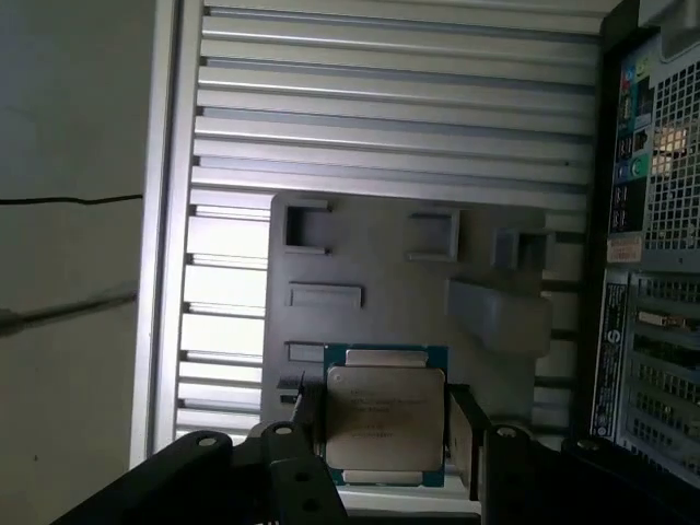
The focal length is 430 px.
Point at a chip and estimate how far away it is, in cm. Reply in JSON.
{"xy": [385, 416], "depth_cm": 15.6}
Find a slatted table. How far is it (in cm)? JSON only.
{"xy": [383, 131], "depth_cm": 34.6}
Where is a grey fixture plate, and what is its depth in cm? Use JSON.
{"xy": [372, 264], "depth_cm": 34.3}
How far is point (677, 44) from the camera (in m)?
0.268
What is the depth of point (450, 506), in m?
0.357
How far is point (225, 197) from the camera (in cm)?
34.8
